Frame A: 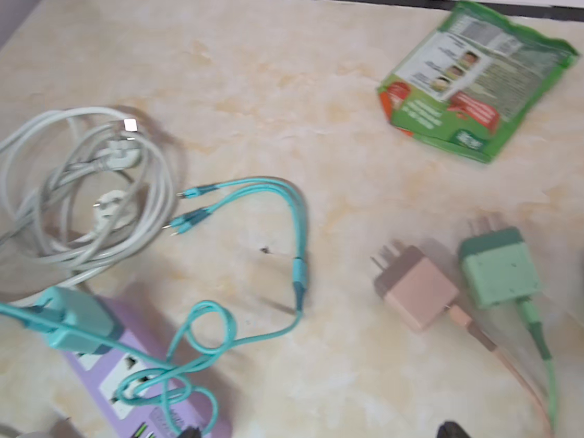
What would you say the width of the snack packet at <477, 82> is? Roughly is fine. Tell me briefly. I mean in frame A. I'd put it at 14 centimetres.
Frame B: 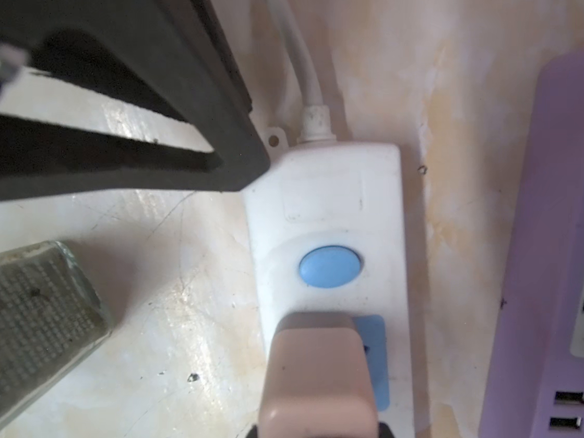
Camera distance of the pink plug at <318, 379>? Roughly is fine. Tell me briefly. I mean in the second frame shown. Estimated at 8 centimetres.
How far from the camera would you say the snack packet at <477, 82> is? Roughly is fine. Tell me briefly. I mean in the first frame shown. The snack packet at <477, 82> sits about 32 centimetres away.
